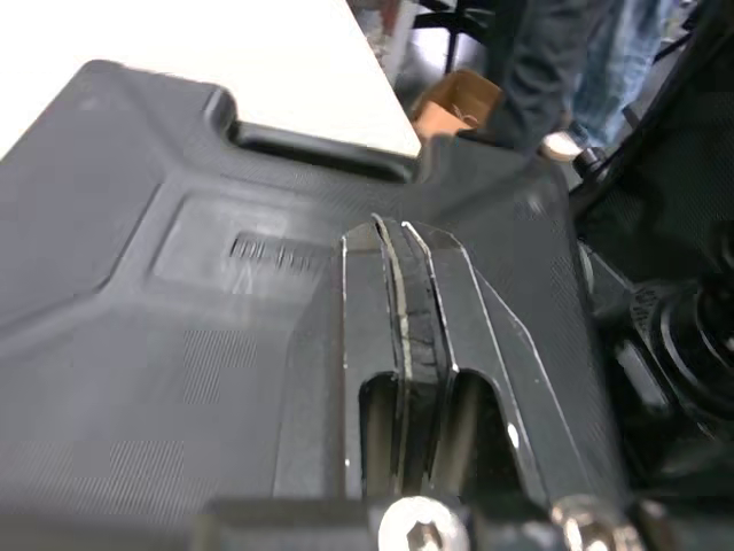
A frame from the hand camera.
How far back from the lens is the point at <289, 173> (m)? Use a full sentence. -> The distance from the camera to the point at <289, 173> is 0.288 m.
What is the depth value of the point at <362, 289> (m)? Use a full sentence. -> From the look of it, the point at <362, 289> is 0.069 m from the camera.
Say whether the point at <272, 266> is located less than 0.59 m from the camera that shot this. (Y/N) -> Y
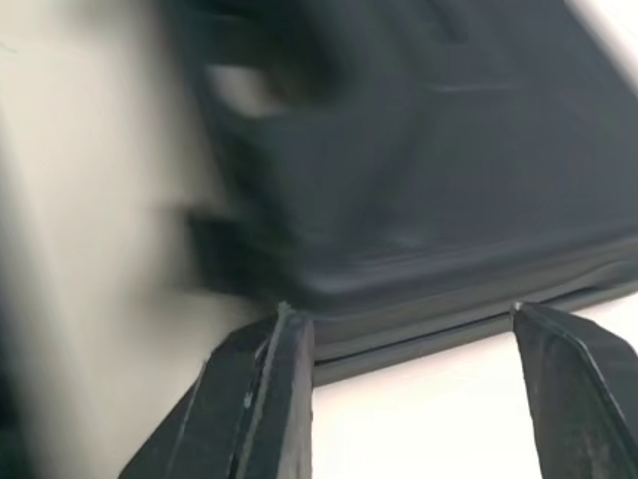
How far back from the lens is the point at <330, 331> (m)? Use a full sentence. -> The distance from the camera to the point at <330, 331> is 0.153 m.
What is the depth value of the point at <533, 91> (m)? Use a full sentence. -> From the look of it, the point at <533, 91> is 0.203 m from the camera.
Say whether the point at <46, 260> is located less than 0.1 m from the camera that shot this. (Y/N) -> N
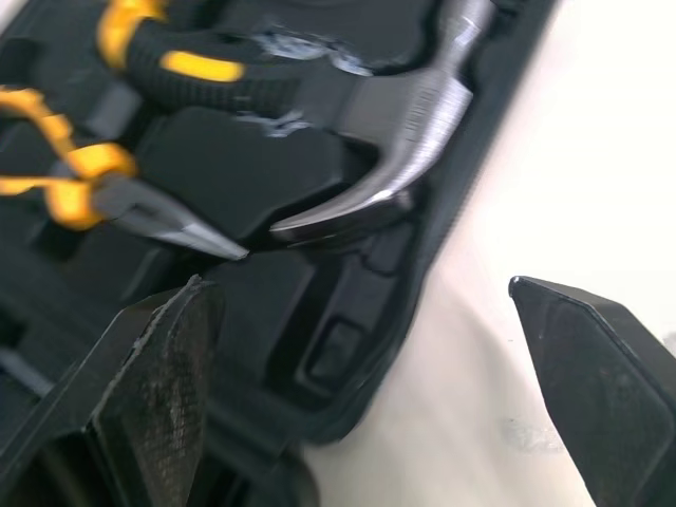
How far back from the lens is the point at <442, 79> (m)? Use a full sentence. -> The distance from the camera to the point at <442, 79> is 0.139 m.
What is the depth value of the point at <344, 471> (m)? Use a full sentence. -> From the look of it, the point at <344, 471> is 0.133 m from the camera.
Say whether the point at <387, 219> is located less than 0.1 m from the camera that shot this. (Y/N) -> N
